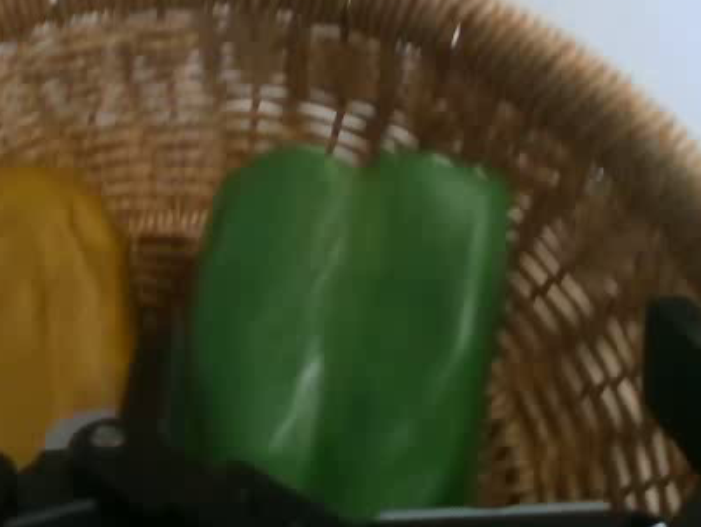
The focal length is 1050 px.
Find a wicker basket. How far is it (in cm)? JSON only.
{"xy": [145, 58], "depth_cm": 27.7}
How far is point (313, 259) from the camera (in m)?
0.22
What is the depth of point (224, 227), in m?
0.23
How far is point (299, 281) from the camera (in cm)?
21.8
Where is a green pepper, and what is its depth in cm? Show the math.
Pixel: (335, 337)
Edges: (191, 306), (491, 352)
Apparent size = sqrt((491 - 191)^2 + (352 - 306)^2) = 304 px
Actual size: about 6.3 cm
Depth = focal length * actual size / apparent size = 1050 * 6.3 / 304 = 21.8 cm
